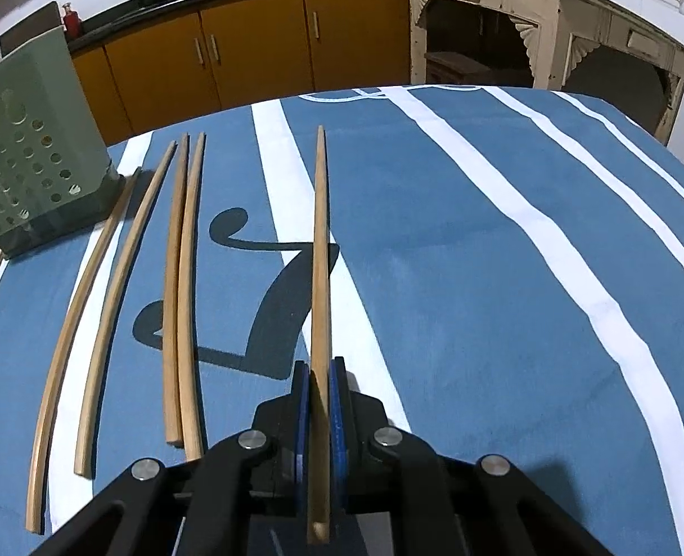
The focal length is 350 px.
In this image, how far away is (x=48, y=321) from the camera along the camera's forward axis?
0.493 feet

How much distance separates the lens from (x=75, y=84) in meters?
0.157

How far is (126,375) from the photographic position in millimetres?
131

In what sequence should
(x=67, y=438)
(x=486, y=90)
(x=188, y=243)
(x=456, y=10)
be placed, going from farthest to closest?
1. (x=456, y=10)
2. (x=486, y=90)
3. (x=188, y=243)
4. (x=67, y=438)

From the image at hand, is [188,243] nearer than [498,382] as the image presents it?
No

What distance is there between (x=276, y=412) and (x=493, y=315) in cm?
10.5

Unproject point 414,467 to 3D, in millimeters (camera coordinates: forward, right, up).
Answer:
(63, 16, -39)

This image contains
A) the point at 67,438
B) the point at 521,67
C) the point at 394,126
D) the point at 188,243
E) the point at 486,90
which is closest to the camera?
the point at 67,438

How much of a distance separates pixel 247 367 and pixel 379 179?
0.143m

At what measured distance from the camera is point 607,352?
0.127 meters

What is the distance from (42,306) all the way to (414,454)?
0.735 ft

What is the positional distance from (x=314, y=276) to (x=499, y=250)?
9.8 cm

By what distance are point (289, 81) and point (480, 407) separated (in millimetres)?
1393

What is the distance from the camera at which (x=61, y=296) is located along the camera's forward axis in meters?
0.162

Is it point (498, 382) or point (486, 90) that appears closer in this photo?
point (498, 382)

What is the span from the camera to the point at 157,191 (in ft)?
0.721

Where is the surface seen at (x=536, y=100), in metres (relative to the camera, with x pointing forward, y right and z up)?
(0.331, 0.238, 0.213)

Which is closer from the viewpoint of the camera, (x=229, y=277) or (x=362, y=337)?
(x=362, y=337)

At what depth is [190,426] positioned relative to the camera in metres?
0.112

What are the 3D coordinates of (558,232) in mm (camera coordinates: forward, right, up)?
(180, 131, 28)

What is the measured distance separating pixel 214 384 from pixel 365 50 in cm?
142.4

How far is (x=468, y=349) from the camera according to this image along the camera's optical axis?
0.136 meters

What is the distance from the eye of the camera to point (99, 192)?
0.197 metres
